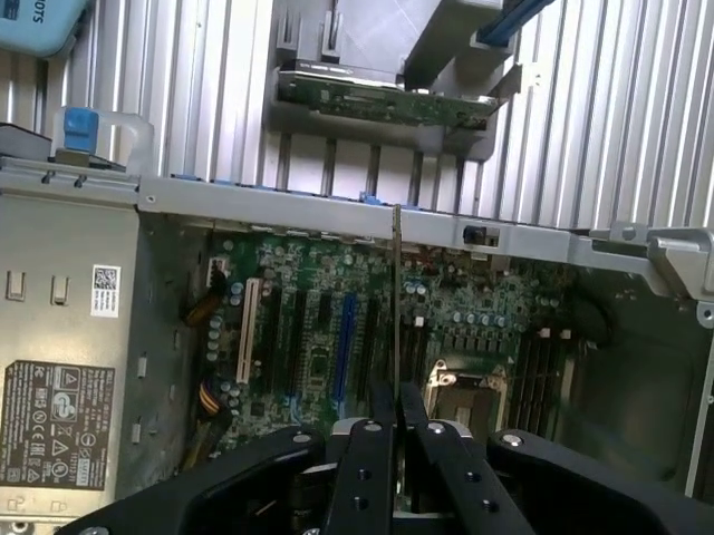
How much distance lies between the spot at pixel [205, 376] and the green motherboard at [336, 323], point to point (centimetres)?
~11.4 cm
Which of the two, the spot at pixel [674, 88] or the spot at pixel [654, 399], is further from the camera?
Looks like the spot at pixel [674, 88].
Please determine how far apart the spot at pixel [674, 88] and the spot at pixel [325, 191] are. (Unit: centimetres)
That's roughly 35.5 cm.
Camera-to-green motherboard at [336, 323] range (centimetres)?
38.0 cm from the camera.
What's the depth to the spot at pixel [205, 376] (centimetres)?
Its depth is about 35.2 cm.
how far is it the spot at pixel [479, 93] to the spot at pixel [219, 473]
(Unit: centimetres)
Roughly 39.1 cm.
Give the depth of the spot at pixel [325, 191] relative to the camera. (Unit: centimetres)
Depth: 39.0 cm.
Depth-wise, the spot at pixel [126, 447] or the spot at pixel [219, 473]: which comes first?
The spot at pixel [219, 473] is the nearer one.
